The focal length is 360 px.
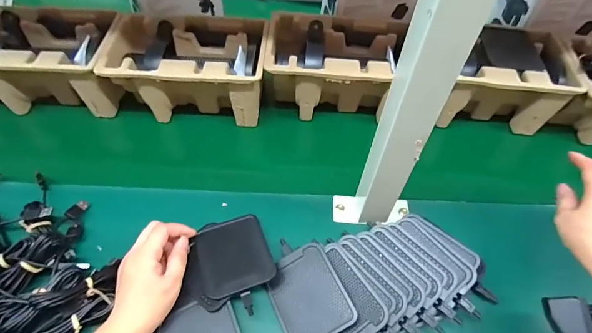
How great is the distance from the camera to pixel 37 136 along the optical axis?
58.1 centimetres

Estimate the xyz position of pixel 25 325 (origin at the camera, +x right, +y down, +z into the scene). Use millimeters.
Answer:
(-273, 160, 367)

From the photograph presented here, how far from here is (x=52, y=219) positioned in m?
0.441

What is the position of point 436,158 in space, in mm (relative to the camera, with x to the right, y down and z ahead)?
(249, -15, 643)

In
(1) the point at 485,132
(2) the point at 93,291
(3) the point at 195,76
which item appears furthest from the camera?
(1) the point at 485,132

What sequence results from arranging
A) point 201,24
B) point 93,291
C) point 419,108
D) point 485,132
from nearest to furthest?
point 419,108, point 93,291, point 201,24, point 485,132

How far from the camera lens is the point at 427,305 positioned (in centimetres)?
39.5

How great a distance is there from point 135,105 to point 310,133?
28.7 cm

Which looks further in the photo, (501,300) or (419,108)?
(501,300)

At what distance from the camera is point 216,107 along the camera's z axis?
58.2 centimetres

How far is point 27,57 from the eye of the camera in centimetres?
49.3

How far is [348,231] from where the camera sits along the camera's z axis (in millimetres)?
462

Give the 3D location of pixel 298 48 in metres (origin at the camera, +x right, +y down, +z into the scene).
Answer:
(0.004, -0.190, 0.584)

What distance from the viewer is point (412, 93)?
11.55 inches

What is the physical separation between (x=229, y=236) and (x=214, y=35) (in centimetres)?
32.3

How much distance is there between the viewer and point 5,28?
54.4 cm

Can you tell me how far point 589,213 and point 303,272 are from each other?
0.968 feet

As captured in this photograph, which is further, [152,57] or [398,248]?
[152,57]

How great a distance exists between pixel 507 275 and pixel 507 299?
33 millimetres

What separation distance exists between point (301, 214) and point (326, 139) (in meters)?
0.176

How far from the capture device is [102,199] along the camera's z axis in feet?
1.574

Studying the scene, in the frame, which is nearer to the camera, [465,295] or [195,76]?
[465,295]

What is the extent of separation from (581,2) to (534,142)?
23.3 centimetres
